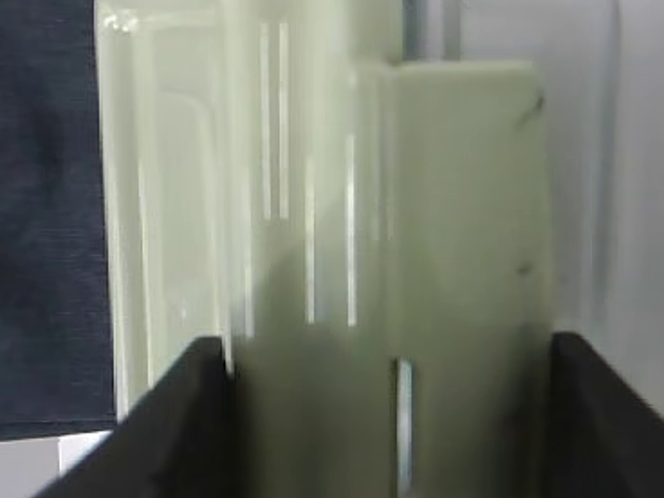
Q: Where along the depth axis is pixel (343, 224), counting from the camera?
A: 98 mm from the camera.
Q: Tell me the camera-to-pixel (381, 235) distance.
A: 96 mm or so.
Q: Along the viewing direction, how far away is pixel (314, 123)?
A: Roughly 98 mm from the viewpoint.
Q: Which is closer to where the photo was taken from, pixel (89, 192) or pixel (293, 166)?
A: I'd say pixel (293, 166).
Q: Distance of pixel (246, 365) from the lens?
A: Approximately 110 mm.
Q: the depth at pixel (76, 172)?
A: 397 mm from the camera.
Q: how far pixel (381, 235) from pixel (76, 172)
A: They're about 325 mm apart.
